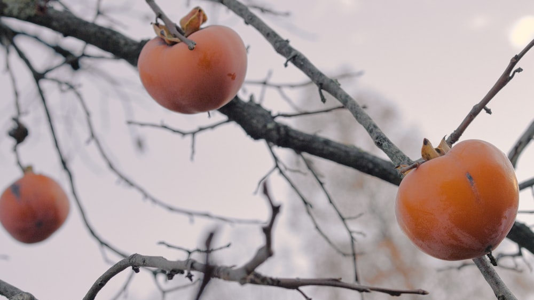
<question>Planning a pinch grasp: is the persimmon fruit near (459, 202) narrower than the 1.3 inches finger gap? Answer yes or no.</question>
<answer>No</answer>
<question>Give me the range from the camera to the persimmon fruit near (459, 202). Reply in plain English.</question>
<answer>The persimmon fruit near (459, 202) lies at roughly 15.5 inches from the camera.</answer>
